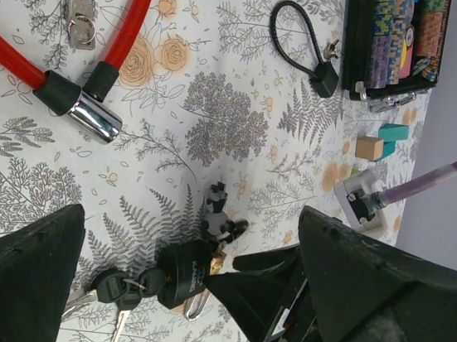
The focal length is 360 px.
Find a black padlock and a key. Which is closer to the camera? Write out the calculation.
Black padlock: pixel (182, 258), depth: about 32.5 cm
Key: pixel (82, 27), depth: about 24.2 cm
Comparison: 24.2 < 32.5
Answer: key
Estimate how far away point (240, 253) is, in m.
0.422
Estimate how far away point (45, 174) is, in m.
0.251
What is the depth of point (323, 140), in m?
0.495
